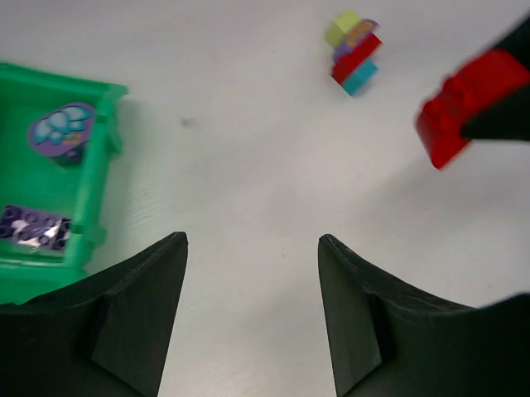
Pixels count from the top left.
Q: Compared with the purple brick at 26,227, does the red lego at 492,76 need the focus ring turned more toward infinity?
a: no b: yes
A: a
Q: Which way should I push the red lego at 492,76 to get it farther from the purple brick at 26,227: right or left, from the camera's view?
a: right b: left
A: a
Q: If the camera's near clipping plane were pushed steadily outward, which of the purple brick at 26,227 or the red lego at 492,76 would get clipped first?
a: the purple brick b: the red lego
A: b
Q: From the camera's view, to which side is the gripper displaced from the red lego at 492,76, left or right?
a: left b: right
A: a
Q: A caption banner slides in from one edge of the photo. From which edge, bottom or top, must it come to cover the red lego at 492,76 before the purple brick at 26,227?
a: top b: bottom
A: a
